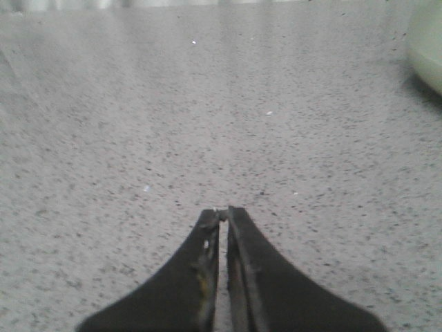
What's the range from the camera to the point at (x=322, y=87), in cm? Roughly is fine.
Close to 31 cm.
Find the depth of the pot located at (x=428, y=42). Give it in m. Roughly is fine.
It's about 0.25 m away.
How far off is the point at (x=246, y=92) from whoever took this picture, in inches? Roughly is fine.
I'd say 12 in.
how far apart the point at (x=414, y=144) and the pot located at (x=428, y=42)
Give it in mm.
Close to 80 mm.
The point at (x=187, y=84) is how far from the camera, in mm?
330 mm, roughly.
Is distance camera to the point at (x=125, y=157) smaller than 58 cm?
Yep
